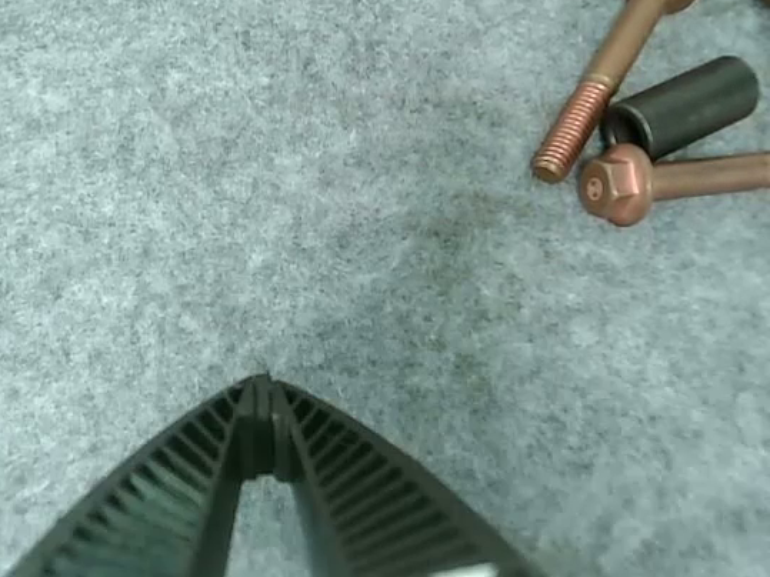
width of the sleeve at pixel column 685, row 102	0.017 metres
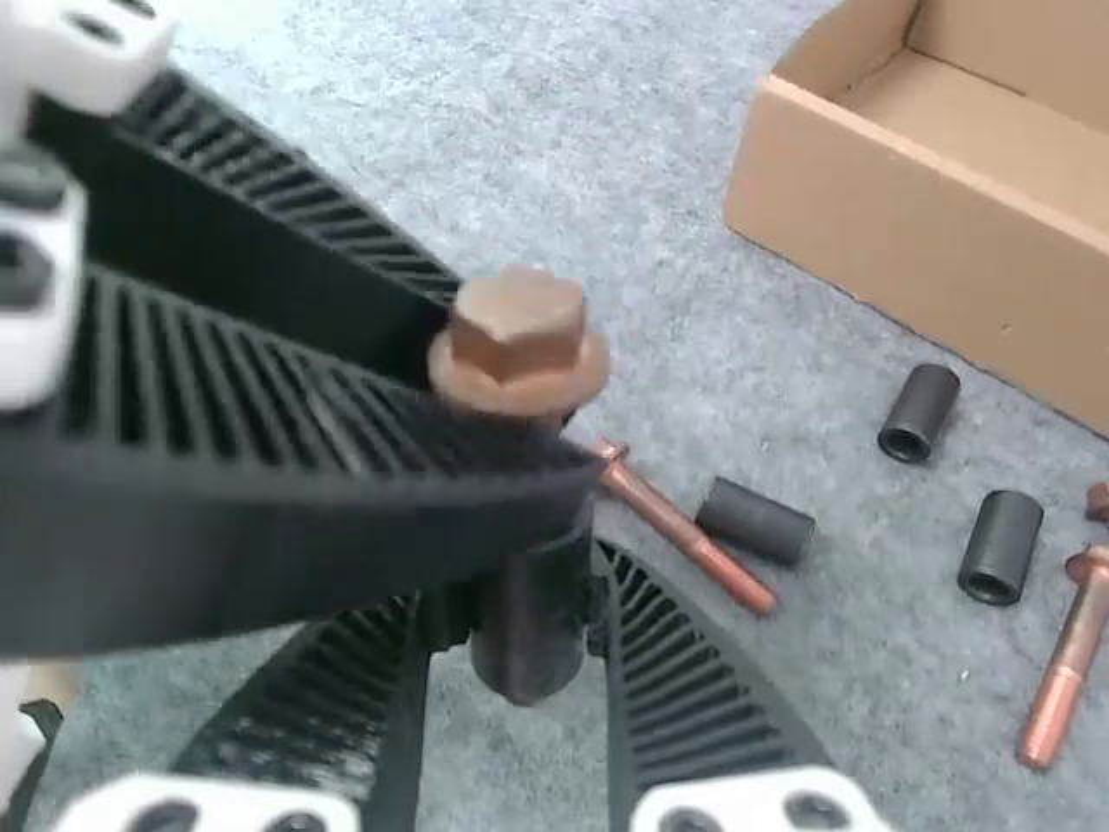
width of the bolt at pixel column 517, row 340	0.017 metres
